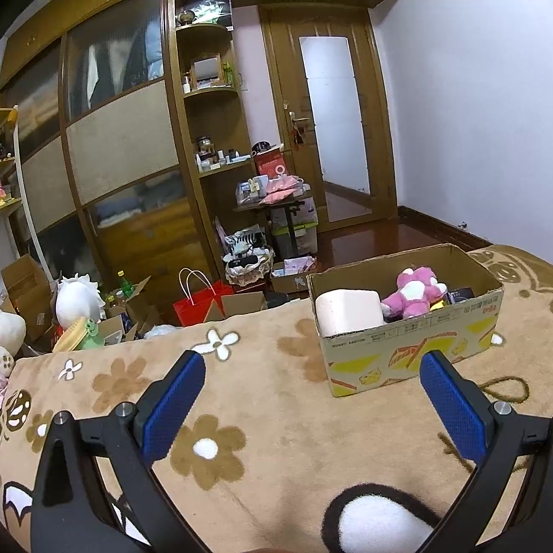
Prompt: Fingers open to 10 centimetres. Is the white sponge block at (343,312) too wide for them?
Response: no

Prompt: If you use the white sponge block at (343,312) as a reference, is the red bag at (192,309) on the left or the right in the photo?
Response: left

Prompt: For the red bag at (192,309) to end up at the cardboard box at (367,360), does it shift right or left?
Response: right

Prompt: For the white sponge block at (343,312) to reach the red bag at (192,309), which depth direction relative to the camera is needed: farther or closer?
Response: farther

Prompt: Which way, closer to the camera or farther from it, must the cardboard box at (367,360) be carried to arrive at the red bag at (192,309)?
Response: farther

